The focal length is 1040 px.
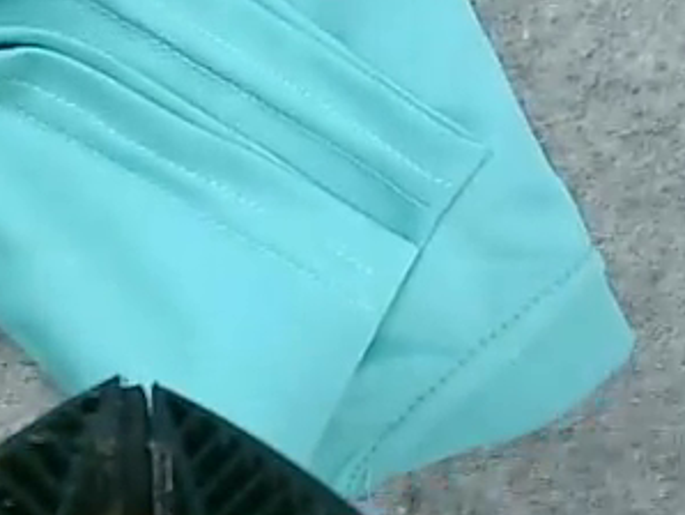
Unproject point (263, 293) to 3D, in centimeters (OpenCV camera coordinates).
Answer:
(-1.7, 0.8, 22.4)

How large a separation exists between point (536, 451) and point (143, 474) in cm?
17.2

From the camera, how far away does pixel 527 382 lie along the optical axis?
249 millimetres

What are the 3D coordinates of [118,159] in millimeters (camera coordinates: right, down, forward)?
(-47, -20, 214)

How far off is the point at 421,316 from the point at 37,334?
85 millimetres

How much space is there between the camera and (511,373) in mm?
246

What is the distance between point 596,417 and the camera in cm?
27.7

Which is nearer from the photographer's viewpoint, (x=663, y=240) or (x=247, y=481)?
(x=247, y=481)

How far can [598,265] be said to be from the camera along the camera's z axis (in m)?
0.249

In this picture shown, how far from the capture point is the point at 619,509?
0.946 feet

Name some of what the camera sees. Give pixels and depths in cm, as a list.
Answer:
- teal shirt (139, 83): 21.1 cm

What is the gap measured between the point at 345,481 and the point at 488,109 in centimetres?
8.9

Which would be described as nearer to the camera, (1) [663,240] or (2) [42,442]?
(2) [42,442]

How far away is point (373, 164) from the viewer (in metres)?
0.227

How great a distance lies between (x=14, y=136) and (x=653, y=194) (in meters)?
0.150

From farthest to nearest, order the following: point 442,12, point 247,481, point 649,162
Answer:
point 649,162 → point 442,12 → point 247,481

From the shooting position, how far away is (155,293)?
0.714 feet

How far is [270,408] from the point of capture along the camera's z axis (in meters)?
0.223
